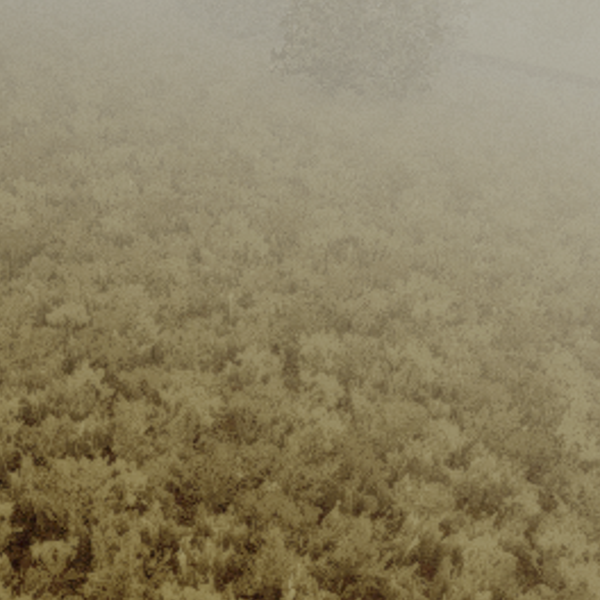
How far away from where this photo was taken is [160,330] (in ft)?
29.2

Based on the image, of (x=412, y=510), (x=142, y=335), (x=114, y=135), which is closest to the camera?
(x=412, y=510)

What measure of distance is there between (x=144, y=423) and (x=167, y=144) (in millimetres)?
10024

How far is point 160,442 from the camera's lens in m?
6.56

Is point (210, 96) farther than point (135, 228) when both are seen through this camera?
Yes

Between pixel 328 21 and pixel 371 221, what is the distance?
37.4ft

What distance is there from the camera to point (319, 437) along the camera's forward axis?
22.7 feet

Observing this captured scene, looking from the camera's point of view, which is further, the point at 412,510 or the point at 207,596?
the point at 412,510

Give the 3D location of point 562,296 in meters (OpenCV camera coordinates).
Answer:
(3.53, 0.04, 10.76)

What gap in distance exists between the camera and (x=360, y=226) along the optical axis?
12.7 m

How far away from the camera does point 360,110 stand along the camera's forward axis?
22.4 meters

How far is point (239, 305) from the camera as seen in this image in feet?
33.1

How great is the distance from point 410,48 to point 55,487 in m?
20.6

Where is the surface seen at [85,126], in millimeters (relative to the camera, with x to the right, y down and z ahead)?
(-4612, -3609, 15472)

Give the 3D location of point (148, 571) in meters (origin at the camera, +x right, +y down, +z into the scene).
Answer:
(-1.11, 1.99, 5.00)

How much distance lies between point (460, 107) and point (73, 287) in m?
18.6

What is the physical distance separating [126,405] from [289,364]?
302cm

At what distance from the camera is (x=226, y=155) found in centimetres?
1575

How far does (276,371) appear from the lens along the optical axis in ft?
26.9

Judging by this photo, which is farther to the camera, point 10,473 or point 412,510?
point 412,510

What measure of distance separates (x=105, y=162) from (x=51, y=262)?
479 centimetres

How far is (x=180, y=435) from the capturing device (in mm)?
6872

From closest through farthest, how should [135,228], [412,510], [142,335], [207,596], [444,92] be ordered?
[207,596] → [412,510] → [142,335] → [135,228] → [444,92]
